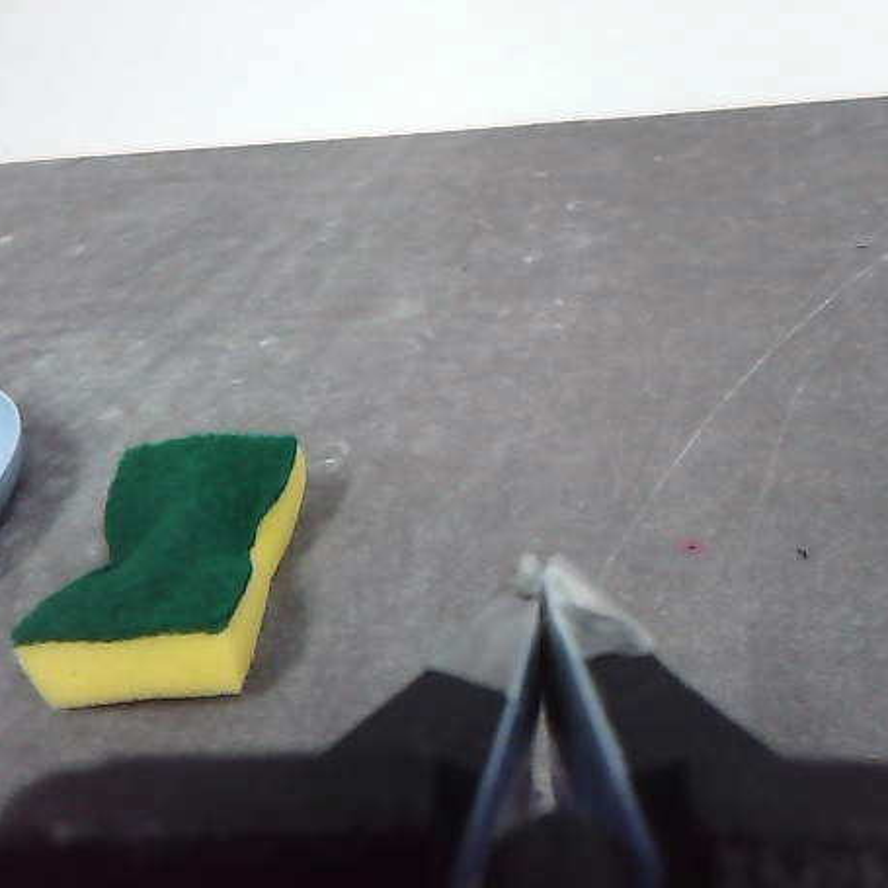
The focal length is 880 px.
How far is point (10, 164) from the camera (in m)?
0.839
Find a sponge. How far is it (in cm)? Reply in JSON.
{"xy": [159, 625], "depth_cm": 26.1}
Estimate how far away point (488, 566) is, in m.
0.312
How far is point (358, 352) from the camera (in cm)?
45.4
